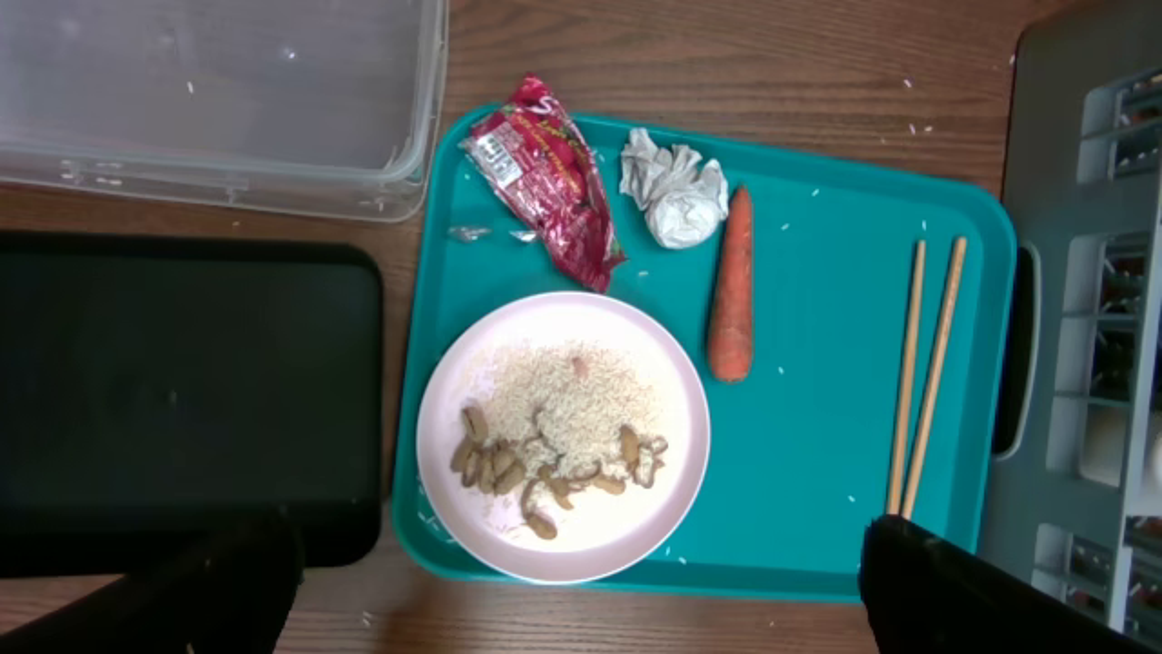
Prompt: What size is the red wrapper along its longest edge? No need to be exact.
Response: 12 centimeters

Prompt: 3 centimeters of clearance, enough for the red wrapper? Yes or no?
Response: no

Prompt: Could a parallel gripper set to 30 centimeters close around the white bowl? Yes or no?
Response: yes

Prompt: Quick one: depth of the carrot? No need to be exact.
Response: 38 centimeters

